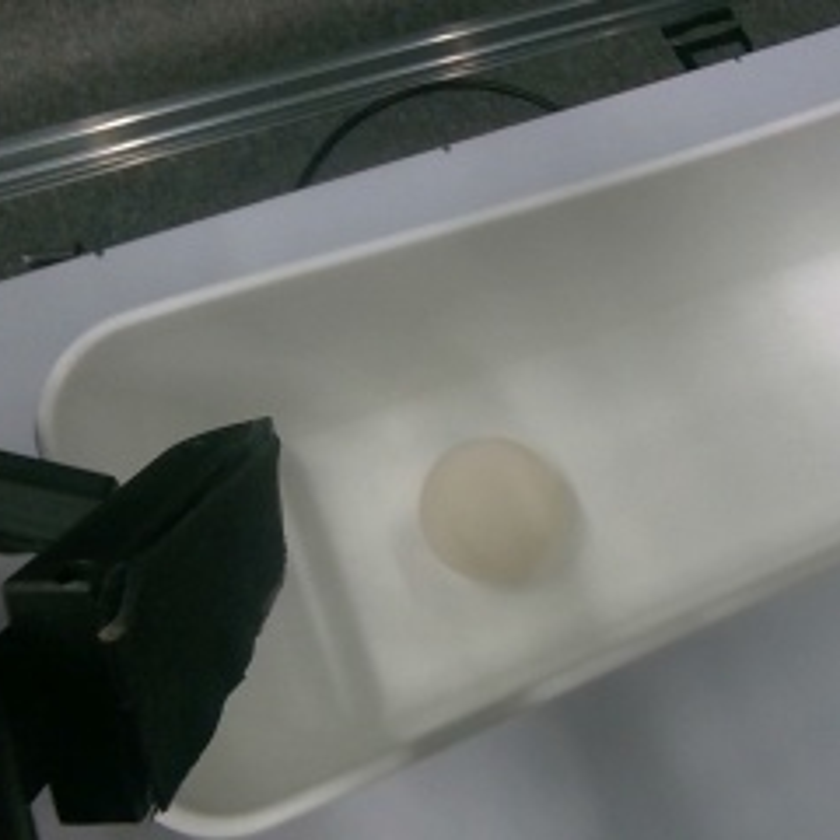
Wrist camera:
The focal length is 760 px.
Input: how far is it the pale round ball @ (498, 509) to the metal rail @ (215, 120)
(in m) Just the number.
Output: 1.065
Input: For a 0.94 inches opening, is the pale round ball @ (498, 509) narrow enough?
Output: no
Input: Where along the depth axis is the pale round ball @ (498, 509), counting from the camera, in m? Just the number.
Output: 0.238
